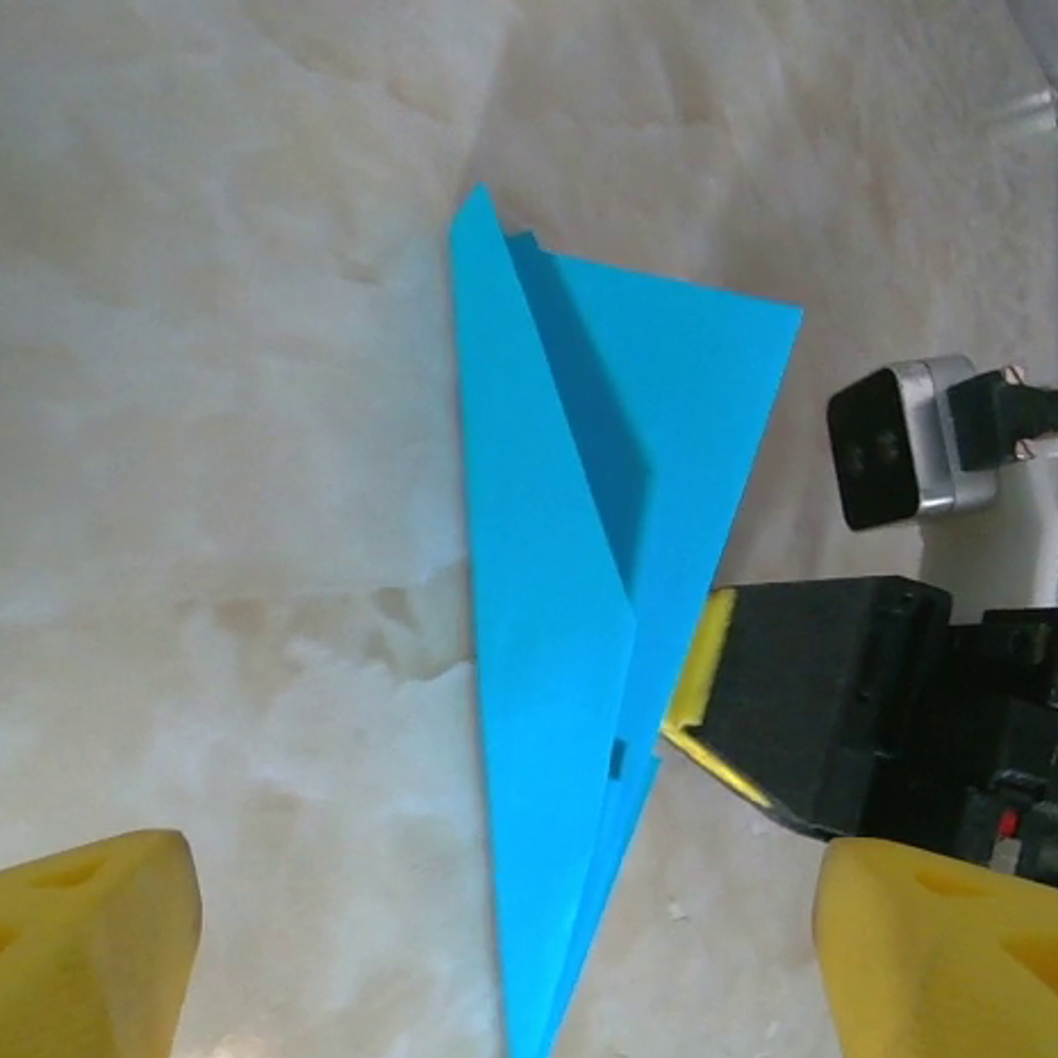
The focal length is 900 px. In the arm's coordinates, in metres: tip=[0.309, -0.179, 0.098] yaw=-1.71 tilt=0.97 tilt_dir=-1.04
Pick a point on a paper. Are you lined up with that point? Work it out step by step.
Paper: at (617, 387)
Where the gripper would land if it went straight down: (129, 785)
Offset right in the picture ≈ 0.075 m
Offset up in the picture ≈ 0.074 m
Picture right, in the arm's axes = (cos(yaw), sin(yaw)) = (cos(-1.71), sin(-1.71)) = (-0.139, -0.990)
Picture up, in the arm's axes = (-sin(yaw), cos(yaw)) = (0.990, -0.139)
Move = offset right × picture right + offset up × picture up = 0.075 × (-0.139, -0.990) + 0.074 × (0.990, -0.139) = (0.063, -0.085) m
New position = tip + move = (0.309, -0.179) + (0.063, -0.085) = (0.372, -0.264) m
Distance to move = √(0.063² + (-0.085)²) = 0.106 m
Lined up (within 0.02 m)? 0.106 ≥ 0.02, so no
